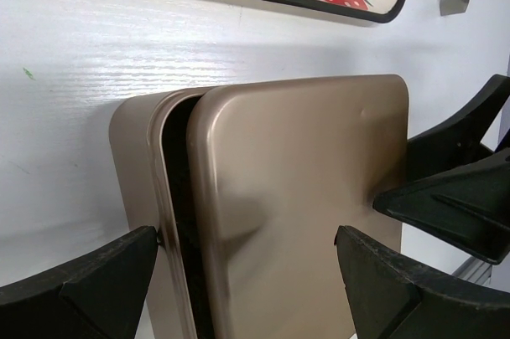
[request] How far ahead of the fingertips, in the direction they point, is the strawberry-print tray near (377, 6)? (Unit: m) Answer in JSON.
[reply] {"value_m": 0.232}
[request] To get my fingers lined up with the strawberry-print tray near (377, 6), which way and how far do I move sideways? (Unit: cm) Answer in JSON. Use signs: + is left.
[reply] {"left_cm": -11.2}
